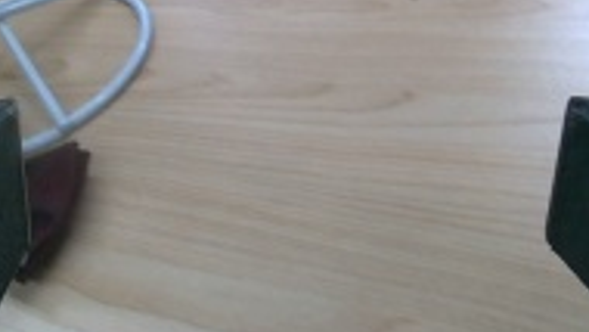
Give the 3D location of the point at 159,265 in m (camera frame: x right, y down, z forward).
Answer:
(-0.046, 0.033, 0.230)

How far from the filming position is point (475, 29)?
0.28 m

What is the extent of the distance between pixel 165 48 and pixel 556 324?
20.2 cm

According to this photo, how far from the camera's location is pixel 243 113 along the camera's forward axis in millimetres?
275

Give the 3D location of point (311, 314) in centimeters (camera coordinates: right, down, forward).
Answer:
(0.5, 4.4, 20.9)

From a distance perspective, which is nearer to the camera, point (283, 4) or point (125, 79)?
point (125, 79)

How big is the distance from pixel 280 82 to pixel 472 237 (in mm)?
106

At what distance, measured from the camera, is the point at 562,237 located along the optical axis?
0.10 metres

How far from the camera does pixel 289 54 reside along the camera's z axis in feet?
0.96

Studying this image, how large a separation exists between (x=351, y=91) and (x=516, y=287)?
0.10m

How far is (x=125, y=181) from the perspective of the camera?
25.9cm

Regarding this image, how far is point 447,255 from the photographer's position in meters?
0.22

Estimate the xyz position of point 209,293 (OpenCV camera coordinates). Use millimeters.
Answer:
(-28, 40, 220)

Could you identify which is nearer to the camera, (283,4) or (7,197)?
(7,197)

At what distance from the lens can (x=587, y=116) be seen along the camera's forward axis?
0.312ft

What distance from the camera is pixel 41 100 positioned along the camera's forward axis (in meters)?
0.28

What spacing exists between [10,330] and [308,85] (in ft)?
0.47

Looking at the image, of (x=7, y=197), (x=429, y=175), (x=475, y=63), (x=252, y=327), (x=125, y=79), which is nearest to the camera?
(x=7, y=197)

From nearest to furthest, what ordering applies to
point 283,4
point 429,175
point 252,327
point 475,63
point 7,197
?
1. point 7,197
2. point 252,327
3. point 429,175
4. point 475,63
5. point 283,4

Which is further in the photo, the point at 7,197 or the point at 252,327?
the point at 252,327

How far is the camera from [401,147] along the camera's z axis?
0.815 ft
